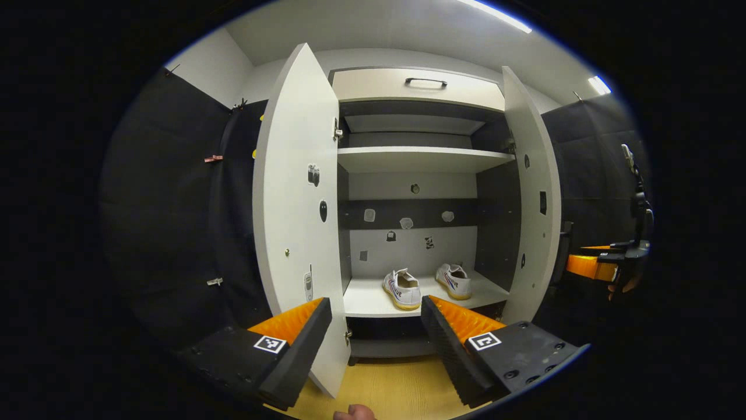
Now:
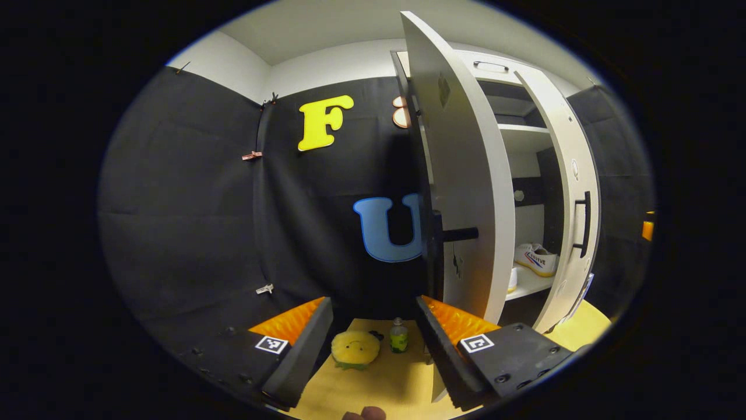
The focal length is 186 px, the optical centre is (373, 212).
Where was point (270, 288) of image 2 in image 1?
[219, 281]
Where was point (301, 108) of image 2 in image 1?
[261, 117]
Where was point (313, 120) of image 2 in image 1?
hidden
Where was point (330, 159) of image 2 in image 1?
hidden
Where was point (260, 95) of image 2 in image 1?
[234, 98]
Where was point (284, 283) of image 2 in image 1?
[231, 278]
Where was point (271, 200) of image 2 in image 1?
[225, 201]
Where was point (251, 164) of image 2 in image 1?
[212, 166]
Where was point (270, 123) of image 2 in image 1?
[234, 128]
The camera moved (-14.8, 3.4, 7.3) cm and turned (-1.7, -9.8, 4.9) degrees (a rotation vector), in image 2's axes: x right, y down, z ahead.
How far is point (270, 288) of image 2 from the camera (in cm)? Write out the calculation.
Same point in image 1: (219, 281)
Lens distortion: too large to triangulate
Depth ≈ 71.2 cm
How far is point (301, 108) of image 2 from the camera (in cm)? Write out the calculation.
Same point in image 1: (261, 117)
Lens distortion: too large to triangulate
Depth ≈ 75.7 cm
